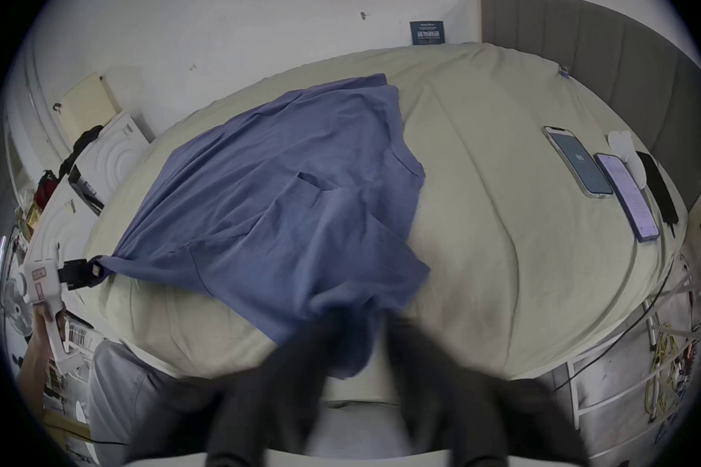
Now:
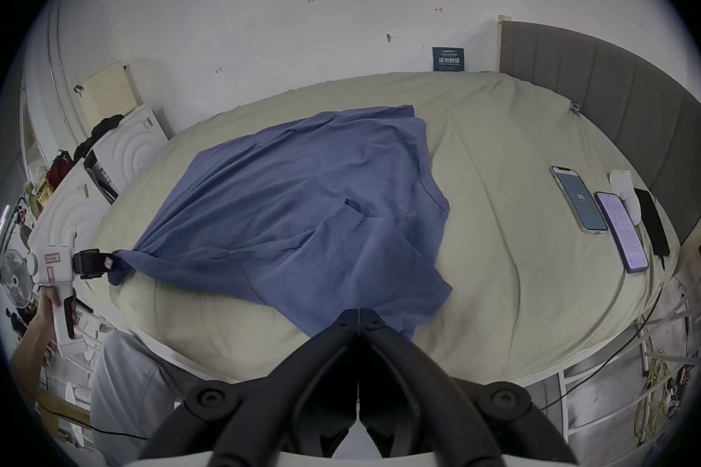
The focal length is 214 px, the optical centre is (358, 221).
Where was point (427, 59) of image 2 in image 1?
[405, 34]
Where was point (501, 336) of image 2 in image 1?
[497, 326]
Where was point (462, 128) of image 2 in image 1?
[440, 92]
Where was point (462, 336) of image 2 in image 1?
[446, 329]
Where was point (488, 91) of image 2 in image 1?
[468, 58]
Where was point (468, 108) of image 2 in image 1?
[447, 74]
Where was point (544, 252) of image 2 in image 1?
[543, 220]
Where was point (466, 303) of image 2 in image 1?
[449, 287]
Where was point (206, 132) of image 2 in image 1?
[183, 129]
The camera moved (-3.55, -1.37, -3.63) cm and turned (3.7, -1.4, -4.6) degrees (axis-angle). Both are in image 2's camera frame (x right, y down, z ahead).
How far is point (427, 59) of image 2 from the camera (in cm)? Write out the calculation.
Match in image 1: (405, 34)
Lens distortion: too large to triangulate
Estimated depth ~ 89.3 cm
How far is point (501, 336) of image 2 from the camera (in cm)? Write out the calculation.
Match in image 1: (497, 326)
Lens distortion: too large to triangulate
Estimated depth ~ 15.4 cm
